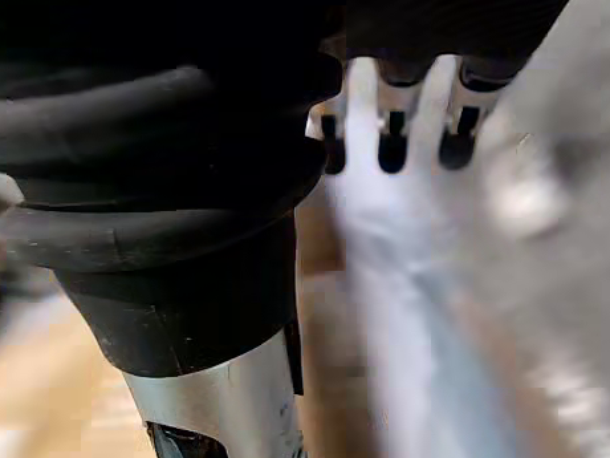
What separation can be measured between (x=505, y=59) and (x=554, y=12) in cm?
1.5

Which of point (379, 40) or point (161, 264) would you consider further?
point (379, 40)

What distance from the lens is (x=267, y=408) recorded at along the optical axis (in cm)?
8.7

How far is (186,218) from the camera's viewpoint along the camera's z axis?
5.9 cm

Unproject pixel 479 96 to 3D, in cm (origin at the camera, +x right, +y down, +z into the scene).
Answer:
(5.7, -4.3, 12.5)

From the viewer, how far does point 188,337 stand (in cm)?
7.0

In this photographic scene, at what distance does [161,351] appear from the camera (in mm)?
70

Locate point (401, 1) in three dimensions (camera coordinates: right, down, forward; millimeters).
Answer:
(20, -46, 78)

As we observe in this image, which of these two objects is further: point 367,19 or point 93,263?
point 367,19

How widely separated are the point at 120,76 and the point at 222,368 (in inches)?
2.02

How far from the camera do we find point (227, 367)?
7.6 centimetres

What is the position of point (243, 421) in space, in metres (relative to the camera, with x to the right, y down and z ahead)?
(-0.012, 0.039, 0.084)

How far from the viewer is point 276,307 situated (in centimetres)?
8.0

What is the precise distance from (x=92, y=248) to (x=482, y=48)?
0.287ft

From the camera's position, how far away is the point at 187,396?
0.254 feet

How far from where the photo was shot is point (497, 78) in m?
0.110

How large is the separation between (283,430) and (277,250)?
0.045 meters

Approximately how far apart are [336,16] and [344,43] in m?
0.015

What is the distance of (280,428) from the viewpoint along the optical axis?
92 mm

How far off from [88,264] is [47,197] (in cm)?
1.1

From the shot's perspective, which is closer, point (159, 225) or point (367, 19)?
point (159, 225)
